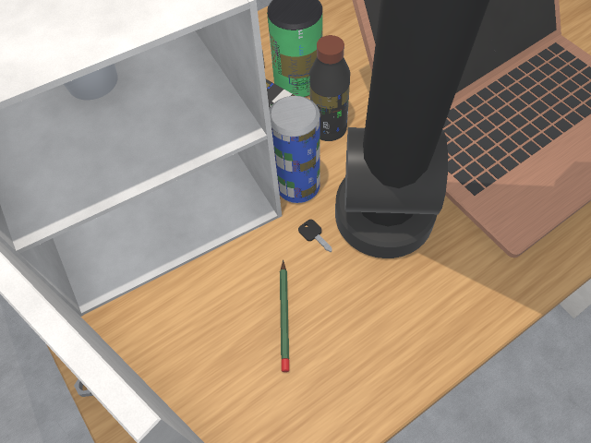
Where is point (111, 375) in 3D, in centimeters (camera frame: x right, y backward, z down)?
(-8.8, -26.5, 7.3)

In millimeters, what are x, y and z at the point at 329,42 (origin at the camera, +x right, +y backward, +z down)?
(36, -603, -193)

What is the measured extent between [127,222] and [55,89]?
169 mm

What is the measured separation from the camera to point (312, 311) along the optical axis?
597 mm

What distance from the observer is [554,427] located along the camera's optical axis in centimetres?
117.8

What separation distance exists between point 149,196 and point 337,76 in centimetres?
26.4

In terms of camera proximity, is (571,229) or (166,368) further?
(571,229)

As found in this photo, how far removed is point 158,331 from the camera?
592 millimetres

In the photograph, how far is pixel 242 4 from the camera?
39.3 cm

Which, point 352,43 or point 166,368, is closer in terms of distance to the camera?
point 166,368

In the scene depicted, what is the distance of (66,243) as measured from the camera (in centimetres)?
64.4

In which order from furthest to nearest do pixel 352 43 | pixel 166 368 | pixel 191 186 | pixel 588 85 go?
pixel 352 43 → pixel 588 85 → pixel 191 186 → pixel 166 368

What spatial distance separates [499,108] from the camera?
0.709 m

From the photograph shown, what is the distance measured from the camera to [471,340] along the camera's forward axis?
1.884ft

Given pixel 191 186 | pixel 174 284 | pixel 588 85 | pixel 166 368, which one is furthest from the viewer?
pixel 588 85

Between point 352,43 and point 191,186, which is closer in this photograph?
point 191,186

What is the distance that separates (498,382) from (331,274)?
0.792 metres

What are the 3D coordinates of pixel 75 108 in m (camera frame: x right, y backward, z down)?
(-0.216, -0.548, -0.111)

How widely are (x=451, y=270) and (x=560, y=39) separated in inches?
15.38

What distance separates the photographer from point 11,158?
1.708ft

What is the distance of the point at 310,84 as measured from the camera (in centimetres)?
64.3

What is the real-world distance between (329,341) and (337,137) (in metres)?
0.263

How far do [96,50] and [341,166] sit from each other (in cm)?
37.0
